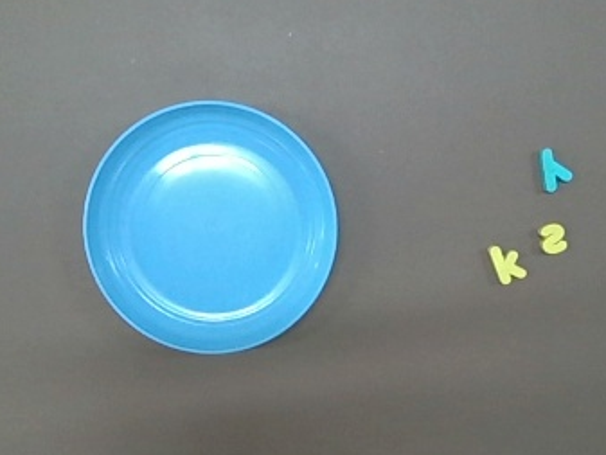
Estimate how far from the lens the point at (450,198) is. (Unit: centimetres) 57.2 centimetres.
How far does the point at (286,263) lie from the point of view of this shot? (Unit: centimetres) 56.2 centimetres.
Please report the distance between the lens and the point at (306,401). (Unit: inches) 22.8 inches.
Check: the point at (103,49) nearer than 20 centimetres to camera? Nope.
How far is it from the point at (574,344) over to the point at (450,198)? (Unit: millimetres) 163 millimetres.
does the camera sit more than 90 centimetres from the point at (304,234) Nope.
